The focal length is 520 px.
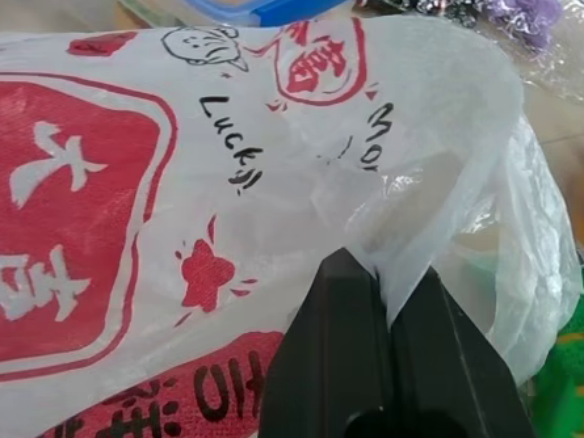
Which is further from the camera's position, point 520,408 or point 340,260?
point 340,260

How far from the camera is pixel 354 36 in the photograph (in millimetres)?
143

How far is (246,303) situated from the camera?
0.354 ft

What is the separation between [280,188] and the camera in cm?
12.4

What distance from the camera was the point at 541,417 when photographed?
226mm

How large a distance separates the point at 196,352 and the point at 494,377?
2.34 inches

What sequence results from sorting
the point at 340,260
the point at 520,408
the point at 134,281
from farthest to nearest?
the point at 134,281 > the point at 340,260 > the point at 520,408

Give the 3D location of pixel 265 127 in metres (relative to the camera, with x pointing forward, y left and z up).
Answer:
(0.136, 0.007, 0.024)

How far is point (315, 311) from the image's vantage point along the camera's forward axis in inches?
2.87

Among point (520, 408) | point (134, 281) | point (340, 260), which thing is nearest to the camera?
point (520, 408)

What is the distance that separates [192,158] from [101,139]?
0.97 inches

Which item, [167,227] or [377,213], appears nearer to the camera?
[377,213]

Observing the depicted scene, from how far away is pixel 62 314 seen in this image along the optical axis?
11.8 centimetres

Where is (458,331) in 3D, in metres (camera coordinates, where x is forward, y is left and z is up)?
(0.068, -0.022, -0.015)

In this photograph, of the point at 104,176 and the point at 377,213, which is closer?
the point at 377,213

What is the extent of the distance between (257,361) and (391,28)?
0.097 metres

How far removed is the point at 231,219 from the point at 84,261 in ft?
0.118

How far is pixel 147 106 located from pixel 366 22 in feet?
0.215

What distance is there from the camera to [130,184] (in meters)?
0.132

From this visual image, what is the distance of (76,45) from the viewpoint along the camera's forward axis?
0.163 meters

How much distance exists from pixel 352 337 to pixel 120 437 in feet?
0.160

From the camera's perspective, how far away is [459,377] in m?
0.062

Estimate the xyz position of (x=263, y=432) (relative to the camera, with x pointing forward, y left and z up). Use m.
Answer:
(0.060, 0.003, -0.025)
